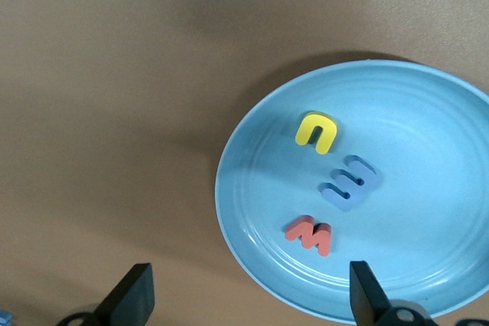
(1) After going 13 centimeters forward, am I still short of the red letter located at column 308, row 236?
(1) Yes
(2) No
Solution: (2)
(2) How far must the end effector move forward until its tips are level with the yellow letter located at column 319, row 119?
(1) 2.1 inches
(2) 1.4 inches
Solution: (1)
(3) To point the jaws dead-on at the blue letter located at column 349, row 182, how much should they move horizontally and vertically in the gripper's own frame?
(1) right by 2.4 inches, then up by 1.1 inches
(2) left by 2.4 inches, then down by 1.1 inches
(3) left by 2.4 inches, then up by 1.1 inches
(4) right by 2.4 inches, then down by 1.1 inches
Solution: (1)
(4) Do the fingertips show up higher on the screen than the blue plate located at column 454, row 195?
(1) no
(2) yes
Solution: (1)
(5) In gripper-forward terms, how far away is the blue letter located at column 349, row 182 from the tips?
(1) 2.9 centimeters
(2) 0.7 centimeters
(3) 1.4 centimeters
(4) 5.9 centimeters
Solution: (4)
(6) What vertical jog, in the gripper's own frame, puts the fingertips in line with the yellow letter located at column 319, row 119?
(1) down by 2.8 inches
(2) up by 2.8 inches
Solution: (2)
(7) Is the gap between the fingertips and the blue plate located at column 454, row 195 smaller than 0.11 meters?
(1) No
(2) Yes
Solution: (1)
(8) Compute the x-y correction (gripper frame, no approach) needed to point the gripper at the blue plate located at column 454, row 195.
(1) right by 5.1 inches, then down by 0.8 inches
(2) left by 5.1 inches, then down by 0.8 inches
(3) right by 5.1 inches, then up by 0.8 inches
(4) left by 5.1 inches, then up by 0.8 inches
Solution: (3)
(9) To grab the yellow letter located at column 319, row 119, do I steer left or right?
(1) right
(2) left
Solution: (1)
